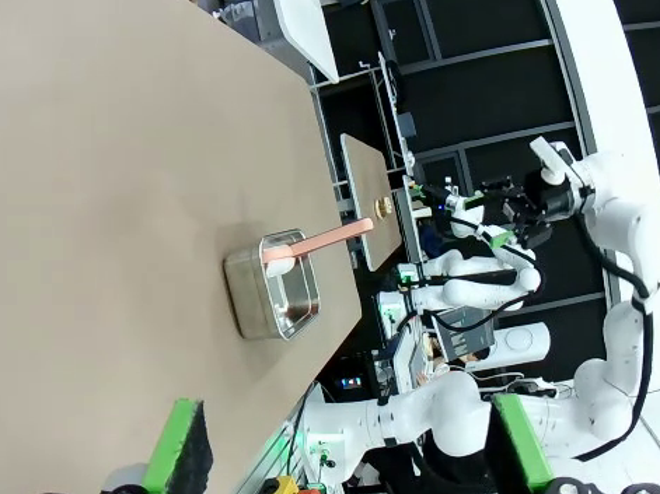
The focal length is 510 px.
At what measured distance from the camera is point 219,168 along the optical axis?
2.091ft

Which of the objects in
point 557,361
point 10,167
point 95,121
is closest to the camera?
point 10,167

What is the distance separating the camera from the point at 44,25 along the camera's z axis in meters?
0.351

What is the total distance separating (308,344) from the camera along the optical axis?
81.8cm

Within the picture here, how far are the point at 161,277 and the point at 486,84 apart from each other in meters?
3.872

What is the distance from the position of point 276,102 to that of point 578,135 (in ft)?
11.531

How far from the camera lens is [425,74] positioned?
392.5 cm

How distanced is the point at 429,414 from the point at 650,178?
11.525 ft

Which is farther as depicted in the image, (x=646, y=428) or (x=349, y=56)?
(x=349, y=56)

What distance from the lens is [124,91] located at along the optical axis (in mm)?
457

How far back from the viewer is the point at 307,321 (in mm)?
668

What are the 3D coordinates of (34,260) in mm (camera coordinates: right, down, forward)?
(-206, 8, 314)

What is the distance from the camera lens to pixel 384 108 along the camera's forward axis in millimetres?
3992

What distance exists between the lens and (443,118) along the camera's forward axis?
395.0 centimetres

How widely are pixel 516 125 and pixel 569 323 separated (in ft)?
5.725

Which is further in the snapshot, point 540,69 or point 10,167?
point 540,69

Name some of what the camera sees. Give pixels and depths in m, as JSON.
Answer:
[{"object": "pan", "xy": [271, 293], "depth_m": 0.568}]

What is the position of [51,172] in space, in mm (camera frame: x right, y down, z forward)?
(-212, -58, 345)
